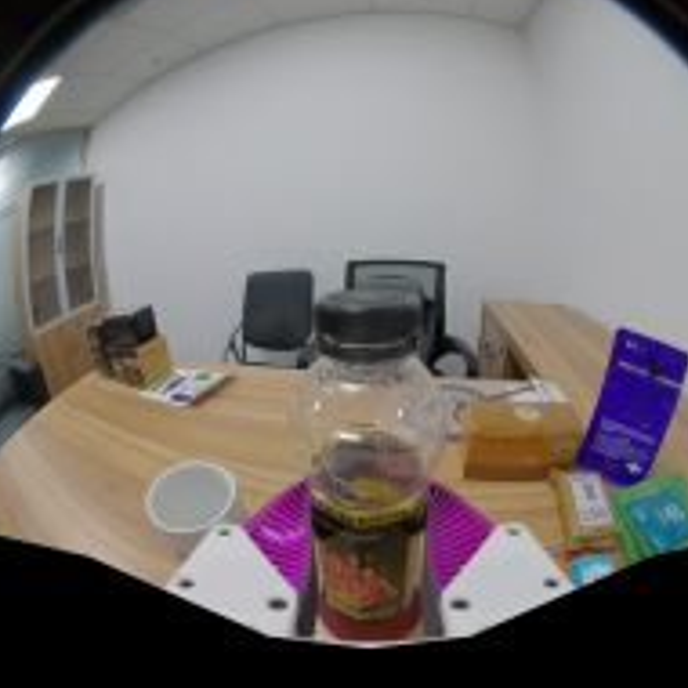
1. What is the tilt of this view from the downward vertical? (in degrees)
69
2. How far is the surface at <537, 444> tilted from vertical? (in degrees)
5
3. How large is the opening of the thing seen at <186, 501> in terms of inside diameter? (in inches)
3
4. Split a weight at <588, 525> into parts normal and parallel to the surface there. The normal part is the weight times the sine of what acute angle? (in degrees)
86
